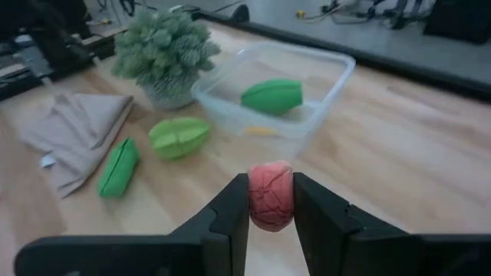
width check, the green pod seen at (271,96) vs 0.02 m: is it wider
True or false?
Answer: true
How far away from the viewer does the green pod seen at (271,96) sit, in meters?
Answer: approximately 0.344 m
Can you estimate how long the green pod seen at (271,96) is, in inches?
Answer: approximately 3.4 in
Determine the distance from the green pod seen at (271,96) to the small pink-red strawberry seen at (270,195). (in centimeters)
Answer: approximately 26.2 cm
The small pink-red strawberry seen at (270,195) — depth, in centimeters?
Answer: approximately 9.6 cm
